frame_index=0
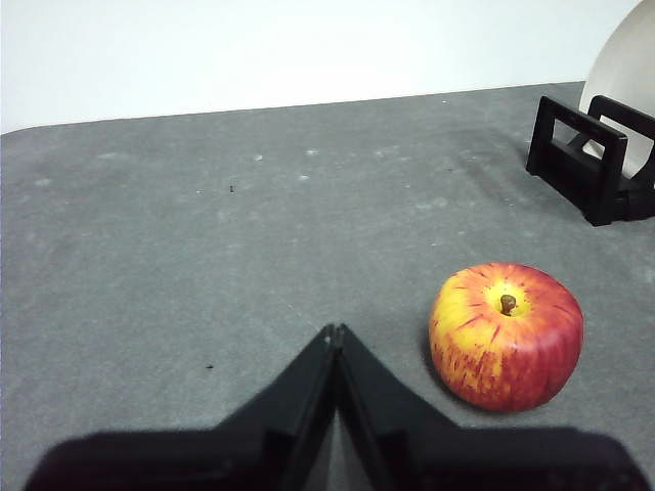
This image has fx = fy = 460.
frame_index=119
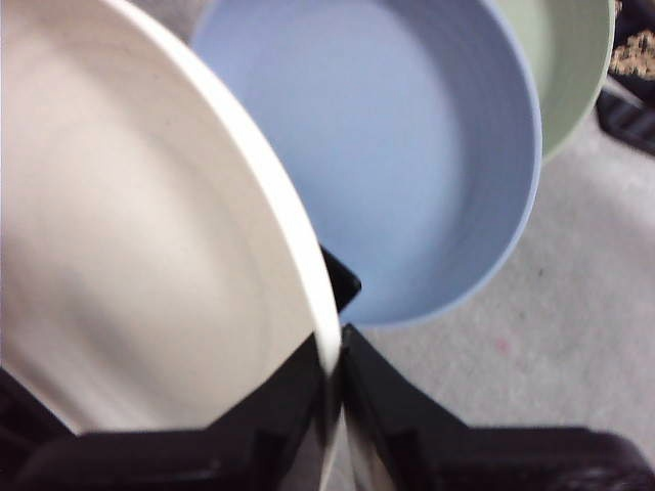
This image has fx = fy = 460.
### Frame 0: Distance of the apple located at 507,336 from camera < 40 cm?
yes

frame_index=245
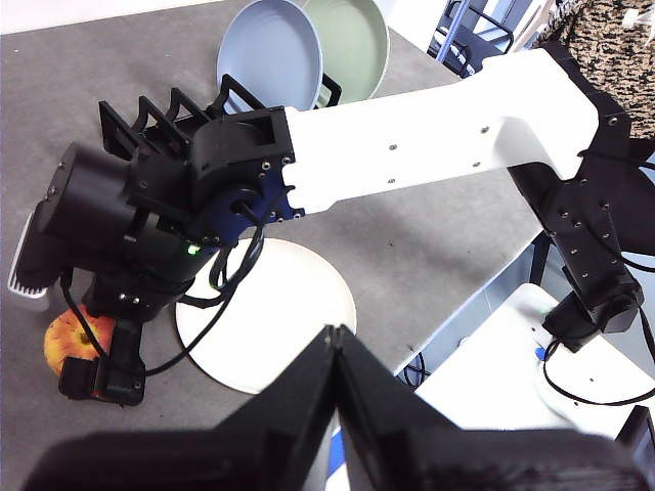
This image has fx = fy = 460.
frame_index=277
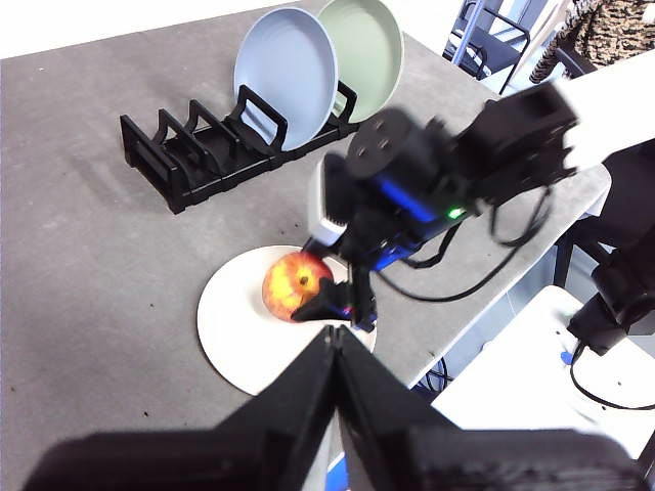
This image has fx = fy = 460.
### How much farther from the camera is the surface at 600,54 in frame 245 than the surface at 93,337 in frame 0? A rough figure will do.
115 cm

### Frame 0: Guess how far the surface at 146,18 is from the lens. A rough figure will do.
62 cm

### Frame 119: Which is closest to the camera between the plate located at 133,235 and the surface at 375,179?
the plate located at 133,235

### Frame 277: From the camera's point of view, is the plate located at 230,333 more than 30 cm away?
yes

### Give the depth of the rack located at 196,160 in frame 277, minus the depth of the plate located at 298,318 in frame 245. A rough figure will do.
10 cm

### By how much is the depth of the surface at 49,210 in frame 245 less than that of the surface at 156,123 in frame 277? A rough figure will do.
40 cm

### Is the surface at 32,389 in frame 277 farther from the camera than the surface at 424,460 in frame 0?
yes

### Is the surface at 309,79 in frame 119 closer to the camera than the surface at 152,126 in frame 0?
yes

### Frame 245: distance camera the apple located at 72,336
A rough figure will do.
40 cm

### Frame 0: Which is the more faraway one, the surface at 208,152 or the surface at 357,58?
the surface at 357,58

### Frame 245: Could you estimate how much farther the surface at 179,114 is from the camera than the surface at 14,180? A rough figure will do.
12 cm

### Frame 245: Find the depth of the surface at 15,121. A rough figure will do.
62 cm

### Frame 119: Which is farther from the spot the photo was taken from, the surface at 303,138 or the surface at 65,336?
the surface at 303,138

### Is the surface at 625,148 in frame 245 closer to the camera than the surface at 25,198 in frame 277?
yes

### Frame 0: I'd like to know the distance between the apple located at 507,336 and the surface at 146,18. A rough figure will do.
62 cm

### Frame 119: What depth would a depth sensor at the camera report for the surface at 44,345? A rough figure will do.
20 cm

